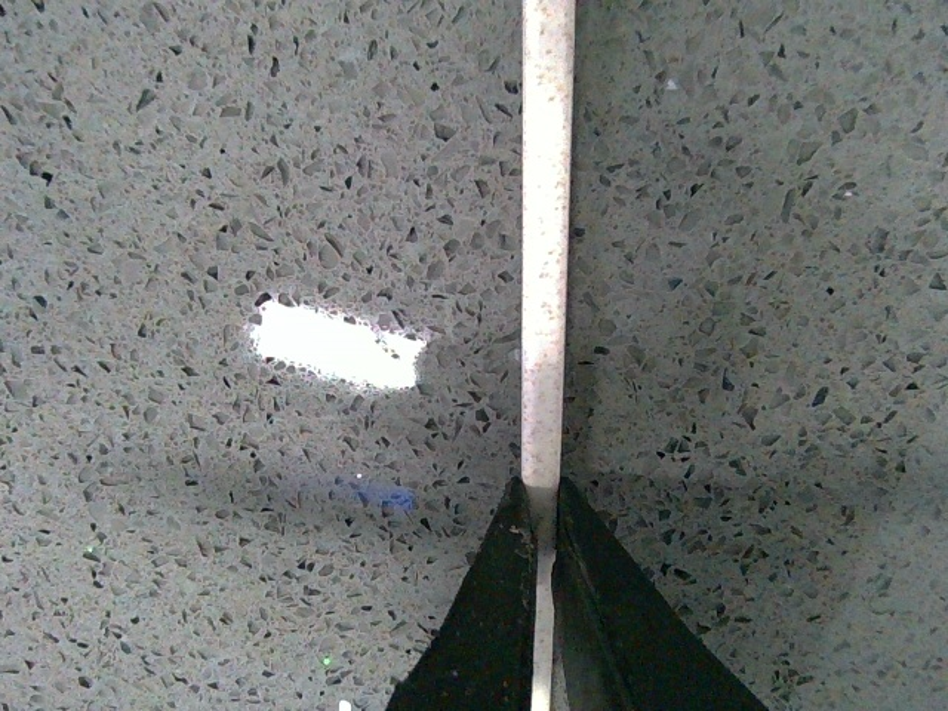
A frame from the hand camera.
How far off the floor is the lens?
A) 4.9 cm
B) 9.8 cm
B)
